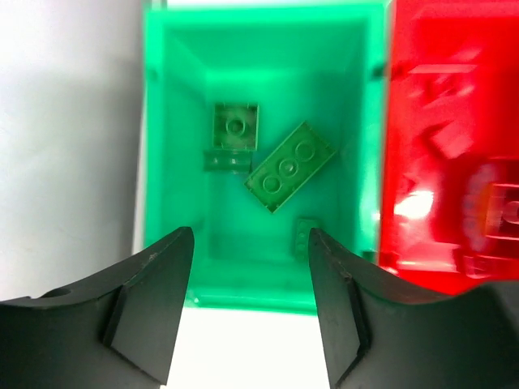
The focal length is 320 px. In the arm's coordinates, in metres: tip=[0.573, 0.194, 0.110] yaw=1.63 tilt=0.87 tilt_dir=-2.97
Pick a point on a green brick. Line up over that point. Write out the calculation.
Green brick: pixel (303, 153)
Going straight down, the gripper lands at: (269, 217)
Gap right in the picture ≈ 0.026 m
Gap up in the picture ≈ 0.046 m
Picture right, in the arm's axes = (cos(yaw), sin(yaw)) = (cos(1.63), sin(1.63)) = (-0.059, 0.998)
Picture up, in the arm's axes = (-sin(yaw), cos(yaw)) = (-0.998, -0.059)
Move = gap right × picture right + gap up × picture up = 0.026 × (-0.059, 0.998) + 0.046 × (-0.998, -0.059) = (-0.047, 0.023) m
Target = tip + move = (0.573, 0.194) + (-0.047, 0.023) = (0.526, 0.217) m
Distance to move = √((-0.047)² + 0.023²) = 0.052 m
Lined up to begin with (within 0.02 m)? 0.052 ≥ 0.02, so no
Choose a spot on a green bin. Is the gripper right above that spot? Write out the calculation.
Green bin: pixel (305, 64)
Going straight down, the gripper lands at: (269, 217)
Gap right in the picture ≈ 0.027 m
Gap up in the picture ≈ 0.104 m
Picture right, in the arm's axes = (cos(yaw), sin(yaw)) = (cos(1.63), sin(1.63)) = (-0.059, 0.998)
Picture up, in the arm's axes = (-sin(yaw), cos(yaw)) = (-0.998, -0.059)
Move = gap right × picture right + gap up × picture up = 0.027 × (-0.059, 0.998) + 0.104 × (-0.998, -0.059) = (-0.105, 0.021) m
Target = tip + move = (0.573, 0.194) + (-0.105, 0.021) = (0.468, 0.215) m
Distance to move = √((-0.105)² + 0.021²) = 0.107 m
Lined up (within 0.02 m)? 0.107 ≥ 0.02, so no
